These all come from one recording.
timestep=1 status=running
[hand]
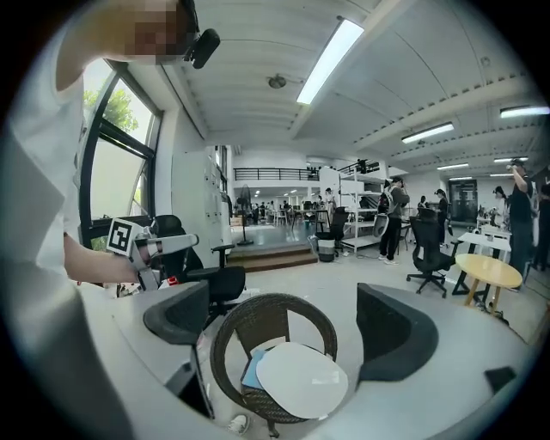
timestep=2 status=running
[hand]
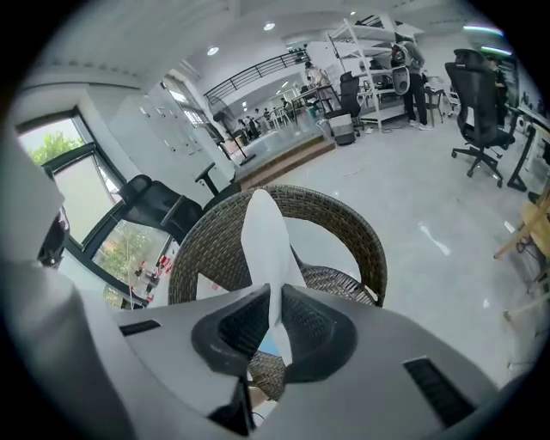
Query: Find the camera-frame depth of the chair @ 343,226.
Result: 0.27 m
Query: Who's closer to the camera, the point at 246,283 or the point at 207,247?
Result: The point at 207,247
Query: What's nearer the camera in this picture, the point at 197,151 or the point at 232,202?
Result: The point at 232,202
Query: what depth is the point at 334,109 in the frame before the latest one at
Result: 1.82 m
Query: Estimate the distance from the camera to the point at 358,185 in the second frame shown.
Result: 1.07 m
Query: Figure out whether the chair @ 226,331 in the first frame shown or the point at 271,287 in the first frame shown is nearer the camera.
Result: The chair @ 226,331 in the first frame shown
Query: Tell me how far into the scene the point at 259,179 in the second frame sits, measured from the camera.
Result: 2.03 m
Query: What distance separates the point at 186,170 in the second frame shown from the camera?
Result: 1.11 m
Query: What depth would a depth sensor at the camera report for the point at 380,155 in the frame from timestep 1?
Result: 3.27 m
